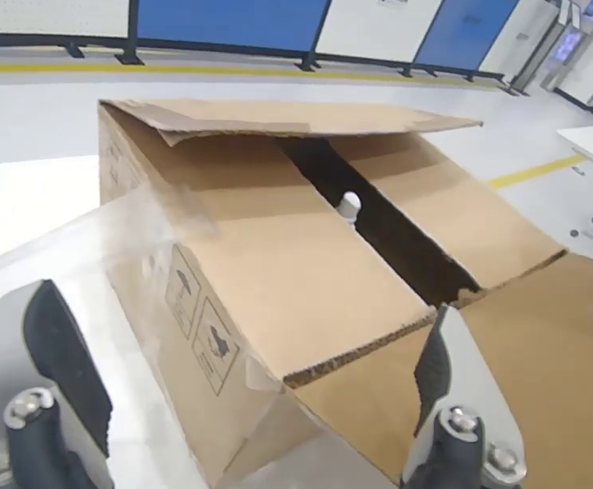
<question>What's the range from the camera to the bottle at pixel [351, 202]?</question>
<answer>About 30.9 cm.</answer>
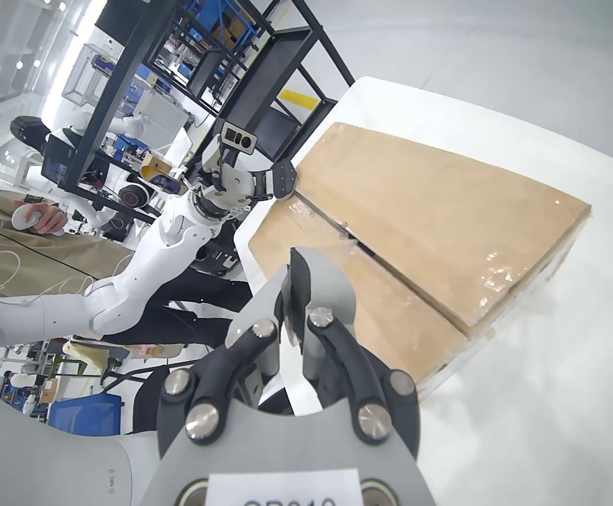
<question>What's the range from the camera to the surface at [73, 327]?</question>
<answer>About 46.2 cm.</answer>
